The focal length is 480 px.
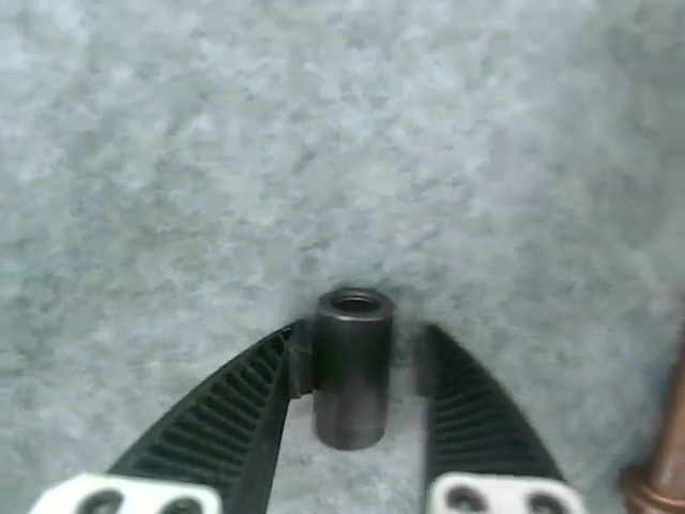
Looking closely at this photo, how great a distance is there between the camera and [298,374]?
4.19 inches

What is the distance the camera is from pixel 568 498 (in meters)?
0.072

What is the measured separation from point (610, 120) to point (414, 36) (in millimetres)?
45

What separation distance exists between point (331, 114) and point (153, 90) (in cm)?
3.6

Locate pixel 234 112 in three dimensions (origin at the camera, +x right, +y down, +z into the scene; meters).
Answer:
(-0.024, -0.030, 0.100)

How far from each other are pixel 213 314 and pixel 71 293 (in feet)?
0.106

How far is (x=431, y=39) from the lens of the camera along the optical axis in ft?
0.317

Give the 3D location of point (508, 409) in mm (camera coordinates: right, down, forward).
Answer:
(30, 29, 93)

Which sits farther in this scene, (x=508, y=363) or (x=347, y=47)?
(x=508, y=363)

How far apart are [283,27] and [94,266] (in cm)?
6.6

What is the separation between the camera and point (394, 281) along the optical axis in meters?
0.112

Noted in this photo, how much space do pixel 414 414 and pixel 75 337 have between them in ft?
0.277

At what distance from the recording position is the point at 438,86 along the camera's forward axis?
0.099 metres

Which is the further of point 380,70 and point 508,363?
point 508,363

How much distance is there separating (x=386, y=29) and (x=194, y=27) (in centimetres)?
3.8

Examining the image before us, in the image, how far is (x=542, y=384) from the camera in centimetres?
12.1

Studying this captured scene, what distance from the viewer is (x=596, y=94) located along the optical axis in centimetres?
10.1

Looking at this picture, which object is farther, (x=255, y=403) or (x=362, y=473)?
(x=362, y=473)

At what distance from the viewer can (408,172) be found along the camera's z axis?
0.104 m

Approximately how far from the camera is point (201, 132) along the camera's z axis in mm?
101

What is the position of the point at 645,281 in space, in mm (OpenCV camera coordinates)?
(68, 6, 113)
